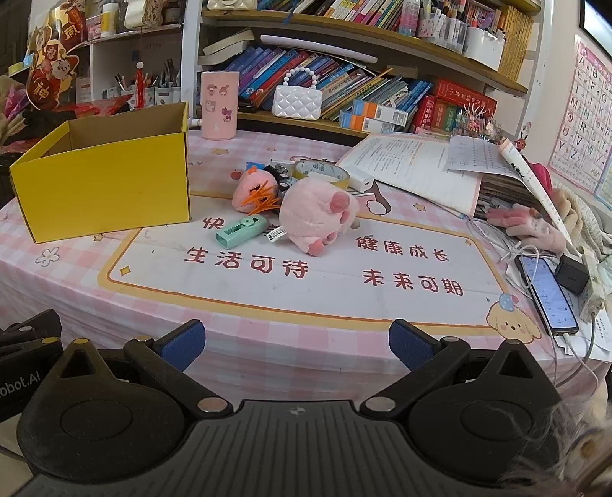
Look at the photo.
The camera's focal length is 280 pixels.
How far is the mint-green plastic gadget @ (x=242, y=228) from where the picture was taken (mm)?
333 mm.
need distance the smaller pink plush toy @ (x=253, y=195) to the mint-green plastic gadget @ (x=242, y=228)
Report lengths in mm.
53 mm.
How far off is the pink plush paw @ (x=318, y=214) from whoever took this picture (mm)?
305 mm.
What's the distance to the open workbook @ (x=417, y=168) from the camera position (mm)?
521 mm.
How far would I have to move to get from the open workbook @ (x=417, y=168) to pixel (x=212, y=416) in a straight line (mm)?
575 mm.
